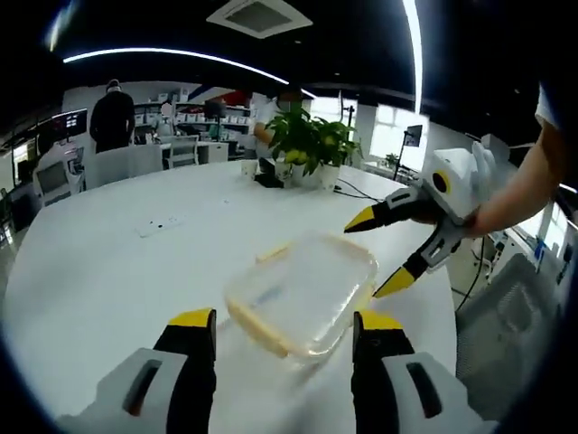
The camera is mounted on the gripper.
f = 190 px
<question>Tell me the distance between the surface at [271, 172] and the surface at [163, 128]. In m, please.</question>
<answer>3.85</answer>
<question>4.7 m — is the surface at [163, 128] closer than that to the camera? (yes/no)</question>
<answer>yes</answer>
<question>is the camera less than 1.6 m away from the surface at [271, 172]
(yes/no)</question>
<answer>yes</answer>
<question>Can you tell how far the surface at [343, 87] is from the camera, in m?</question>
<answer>4.28</answer>
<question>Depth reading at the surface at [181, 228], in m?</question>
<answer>0.36</answer>
